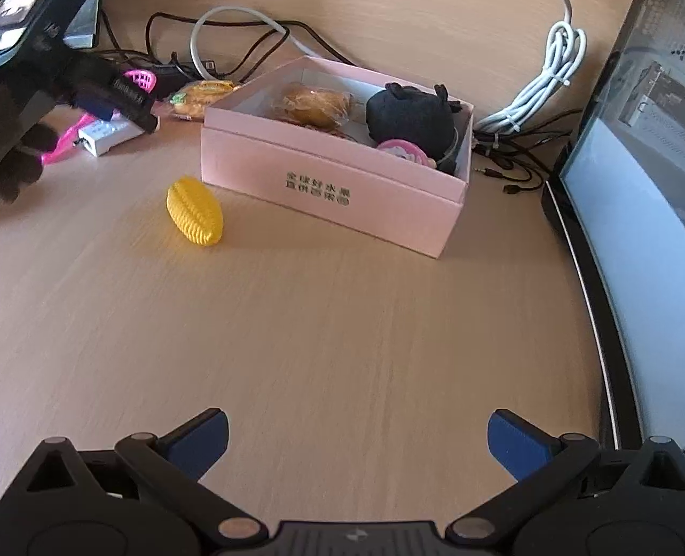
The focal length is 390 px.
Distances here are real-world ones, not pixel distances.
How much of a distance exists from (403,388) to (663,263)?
0.603ft

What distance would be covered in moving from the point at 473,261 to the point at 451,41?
279 millimetres

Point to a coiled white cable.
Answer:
(549,86)

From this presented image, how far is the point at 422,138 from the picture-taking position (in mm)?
359

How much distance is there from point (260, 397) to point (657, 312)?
0.770ft

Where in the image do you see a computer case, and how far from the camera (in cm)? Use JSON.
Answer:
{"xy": [672, 225], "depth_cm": 19.1}

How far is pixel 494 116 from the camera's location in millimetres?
419

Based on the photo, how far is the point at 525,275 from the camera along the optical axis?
0.996ft

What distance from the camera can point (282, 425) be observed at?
0.18m

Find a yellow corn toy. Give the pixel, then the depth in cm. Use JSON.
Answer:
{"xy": [194, 220], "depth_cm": 24.9}

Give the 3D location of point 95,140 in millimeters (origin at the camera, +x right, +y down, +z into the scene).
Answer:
(-228, -137, 312)

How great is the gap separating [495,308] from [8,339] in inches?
12.67

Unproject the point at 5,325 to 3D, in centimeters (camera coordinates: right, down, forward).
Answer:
(-21.1, 2.1, 18.6)

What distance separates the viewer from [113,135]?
1.082 feet

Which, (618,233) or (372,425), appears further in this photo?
(618,233)

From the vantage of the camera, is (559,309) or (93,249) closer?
(93,249)

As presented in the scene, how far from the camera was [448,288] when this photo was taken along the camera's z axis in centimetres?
27.3

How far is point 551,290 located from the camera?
0.30m

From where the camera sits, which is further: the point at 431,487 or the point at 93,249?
the point at 93,249

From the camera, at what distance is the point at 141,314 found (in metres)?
0.21

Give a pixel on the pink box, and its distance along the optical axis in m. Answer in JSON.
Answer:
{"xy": [330, 182], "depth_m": 0.281}
